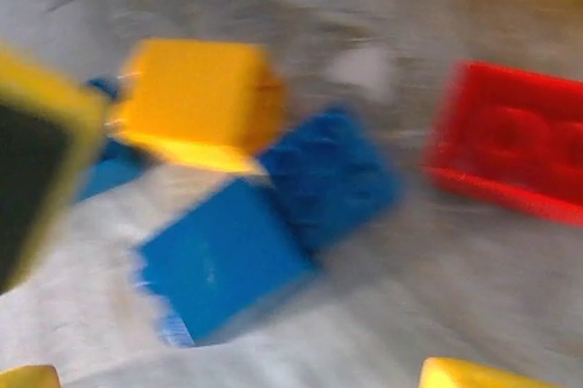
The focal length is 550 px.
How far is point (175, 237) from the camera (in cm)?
15.0
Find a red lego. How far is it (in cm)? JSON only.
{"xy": [558, 149], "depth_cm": 13.3}
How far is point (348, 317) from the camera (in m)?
0.16
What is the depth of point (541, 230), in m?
0.15
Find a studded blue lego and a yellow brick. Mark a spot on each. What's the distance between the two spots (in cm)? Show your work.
Studded blue lego: pixel (334, 179), depth ≈ 15.1 cm
Yellow brick: pixel (202, 104), depth ≈ 15.7 cm
Offset in the image plane ≈ 4.3 cm
Depth offset = 15.7 - 15.1 = 0.6 cm
Distance = √(offset in the image plane² + depth offset²) = √(4.3² + 0.6²) = 4.3 cm
